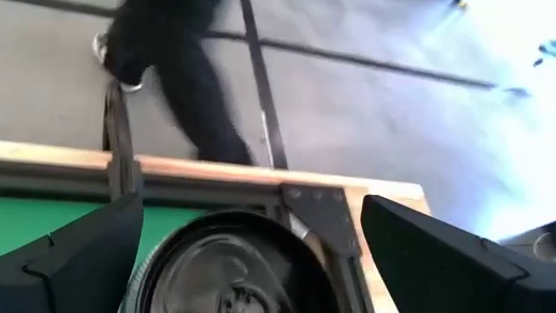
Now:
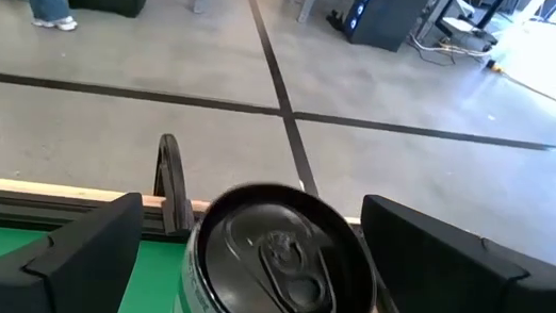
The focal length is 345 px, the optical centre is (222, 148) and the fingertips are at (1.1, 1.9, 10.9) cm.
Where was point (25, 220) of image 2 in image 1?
out of view
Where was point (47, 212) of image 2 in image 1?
out of view
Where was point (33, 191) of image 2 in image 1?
out of view
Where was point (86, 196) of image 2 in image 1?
[21, 154]
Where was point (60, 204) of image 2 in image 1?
out of view
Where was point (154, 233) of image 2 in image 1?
[99, 197]
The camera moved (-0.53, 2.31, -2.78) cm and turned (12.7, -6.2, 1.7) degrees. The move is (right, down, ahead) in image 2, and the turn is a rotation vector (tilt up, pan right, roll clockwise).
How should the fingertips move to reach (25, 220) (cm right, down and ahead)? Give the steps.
In image 1: out of view, so can't triangulate
Depth by eye ≈ 24.3 cm
Right of the camera ≈ -14.1 cm
Down from the camera ≈ 5.2 cm
Offset = (right, down, depth) − fingertips = (-14.1, 5.2, 24.3) − (1.1, 1.9, 10.9) = (-15.2, 3.3, 13.4) cm
If I closed now, would that point be between the fingertips? no
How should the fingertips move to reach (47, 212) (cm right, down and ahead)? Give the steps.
In image 1: out of view, so can't triangulate
Depth by eye ≈ 24.6 cm
Right of the camera ≈ -12.7 cm
Down from the camera ≈ 4.6 cm
Offset = (right, down, depth) − fingertips = (-12.7, 4.6, 24.6) − (1.1, 1.9, 10.9) = (-13.8, 2.7, 13.7) cm
If I closed now, would that point be between the fingertips? no
